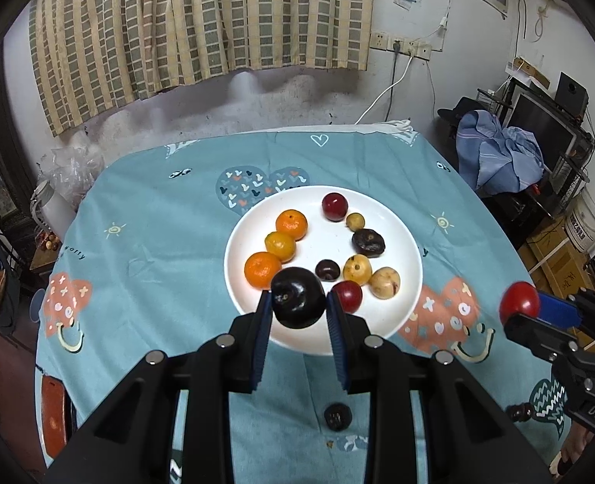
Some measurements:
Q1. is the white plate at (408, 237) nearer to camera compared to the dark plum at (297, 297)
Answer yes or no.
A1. No.

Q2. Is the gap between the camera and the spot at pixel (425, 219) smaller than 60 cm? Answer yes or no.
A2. Yes.

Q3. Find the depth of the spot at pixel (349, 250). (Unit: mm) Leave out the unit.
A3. 331

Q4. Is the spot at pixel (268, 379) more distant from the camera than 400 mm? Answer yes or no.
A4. No.

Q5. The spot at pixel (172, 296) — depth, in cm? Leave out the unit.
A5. 28.5

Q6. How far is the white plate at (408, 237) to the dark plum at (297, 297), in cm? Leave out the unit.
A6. 25.6

